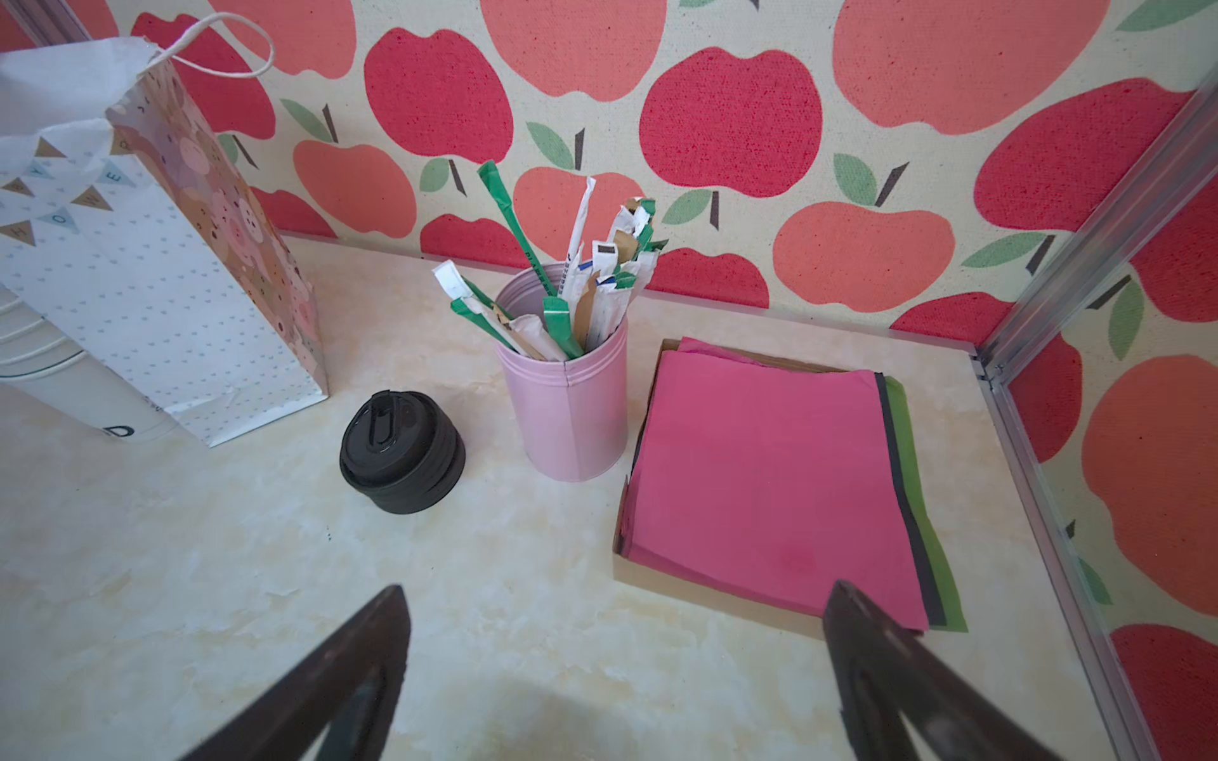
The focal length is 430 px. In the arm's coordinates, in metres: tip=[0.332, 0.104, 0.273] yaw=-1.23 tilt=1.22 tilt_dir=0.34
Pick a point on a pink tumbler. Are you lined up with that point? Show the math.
Pink tumbler: pixel (568, 397)
Spot straight below the gripper: (614, 738)
Gap right in the picture ≈ -0.034 m
Gap up in the picture ≈ 0.172 m
Picture right, in the arm's axes = (cos(yaw), sin(yaw)) = (cos(-1.23), sin(-1.23)) = (0.334, -0.942)
Picture up, in the arm's axes = (-sin(yaw), cos(yaw)) = (0.942, 0.334)
Move = gap right × picture right + gap up × picture up = -0.034 × (0.334, -0.942) + 0.172 × (0.942, 0.334) = (0.151, 0.089) m
Target = tip + move = (0.332, 0.104) + (0.151, 0.089) = (0.483, 0.193) m
Distance to move = √(0.151² + 0.089²) = 0.175 m
Lined up (within 0.02 m)? 0.175 ≥ 0.02, so no
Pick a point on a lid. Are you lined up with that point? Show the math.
Lid: pixel (391, 432)
Spot straight below the gripper: (614, 738)
Gap right in the picture ≈ -0.193 m
Gap up in the picture ≈ 0.184 m
Picture right, in the arm's axes = (cos(yaw), sin(yaw)) = (cos(-1.23), sin(-1.23)) = (0.334, -0.942)
Picture up, in the arm's axes = (-sin(yaw), cos(yaw)) = (0.942, 0.334)
Move = gap right × picture right + gap up × picture up = -0.193 × (0.334, -0.942) + 0.184 × (0.942, 0.334) = (0.109, 0.243) m
Target = tip + move = (0.332, 0.104) + (0.109, 0.243) = (0.441, 0.347) m
Distance to move = √(0.109² + 0.243²) = 0.266 m
Lined up (within 0.02 m)? 0.266 ≥ 0.02, so no
